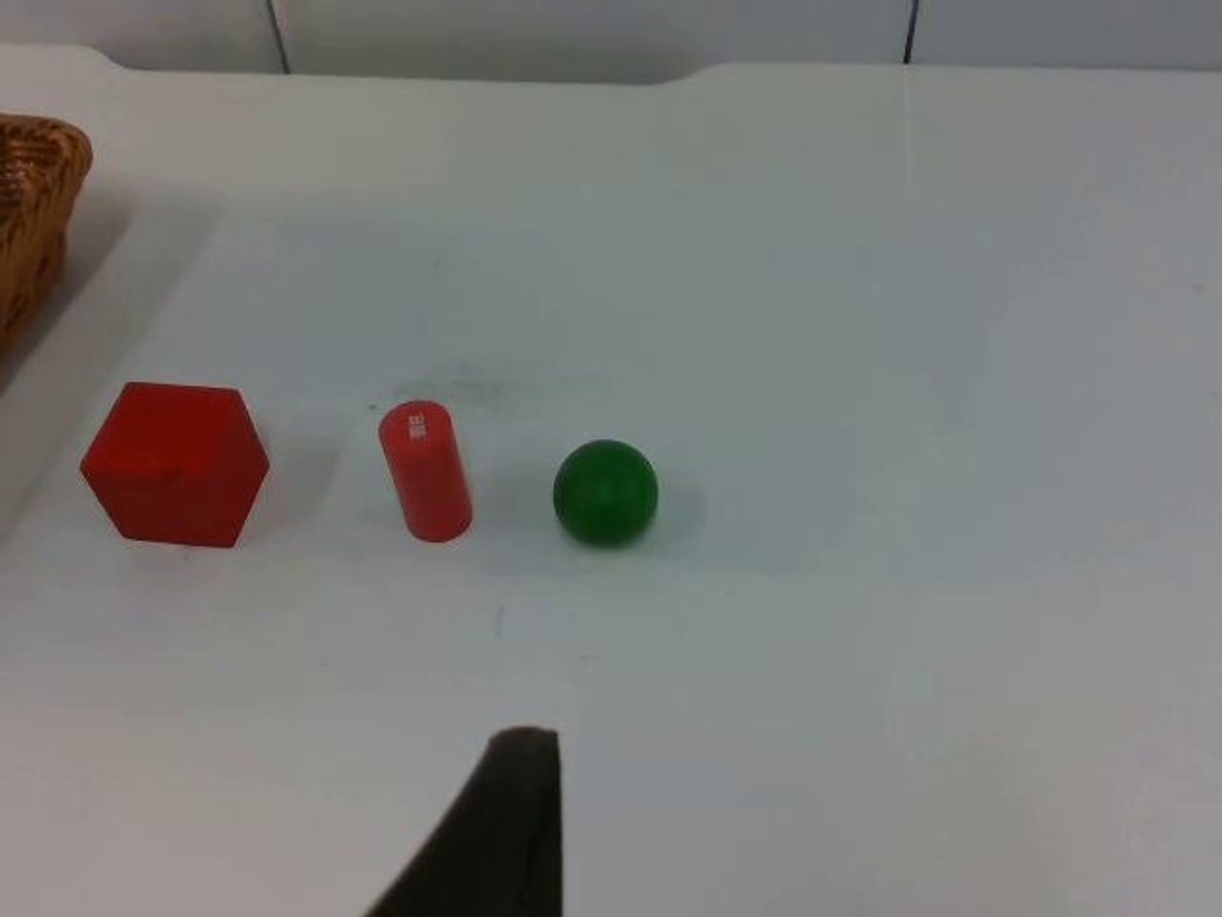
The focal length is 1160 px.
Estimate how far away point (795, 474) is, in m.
0.507
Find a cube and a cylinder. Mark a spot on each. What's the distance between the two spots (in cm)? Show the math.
Cube: at (178, 467), depth: about 45.8 cm
Cylinder: at (426, 470), depth: about 45.6 cm
Difference in the image plane: about 9.7 cm
Depth difference = 45.8 - 45.6 = 0.2 cm
Total distance = sqrt(difference in the image plane^2 + depth difference^2) = sqrt(9.7^2 + 0.2^2) = 9.7 cm
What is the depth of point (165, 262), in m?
0.619
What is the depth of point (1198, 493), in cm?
49.1
